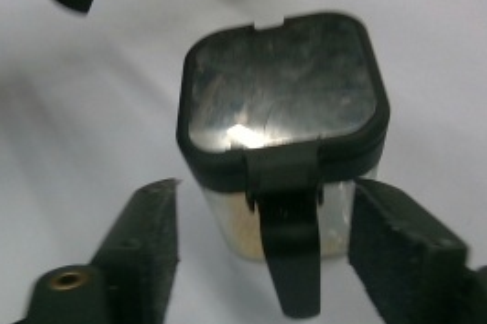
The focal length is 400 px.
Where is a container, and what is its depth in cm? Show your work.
Pixel: (284, 112)
Edges: (265, 30), (317, 312)
Size in the image = sqrt((317 - 265)^2 + (312 - 30)^2) = 287 px
Actual size ≈ 10.7 cm
Distance from the camera = focal length * actual size / size in the image = 400 * 10.7 / 287 = 14.9 cm
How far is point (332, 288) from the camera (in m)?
0.187
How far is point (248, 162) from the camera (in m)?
0.121
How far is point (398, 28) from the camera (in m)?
0.281
